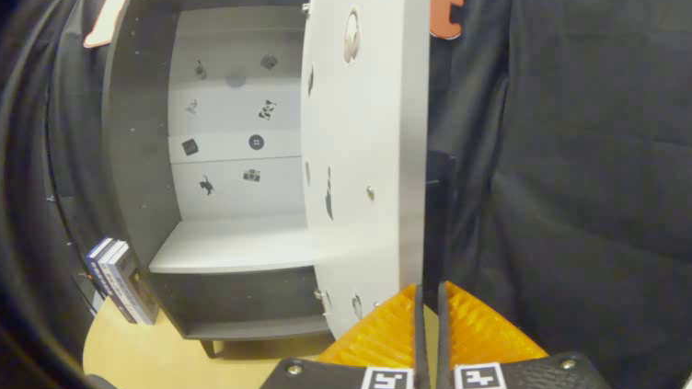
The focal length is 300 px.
How far away from the viewer does the white shelf near [237, 245] sit?
~0.619 m
Is pixel [247, 71] or is pixel [478, 55] the farther one from the camera?
Pixel [478, 55]
Camera distance of pixel [628, 28]?
~0.440 m
Tell me if pixel [465, 126] is nearer to the camera than 3 m.
Yes
Where along the depth axis is pixel [237, 337], counting from the camera?
~0.575 m
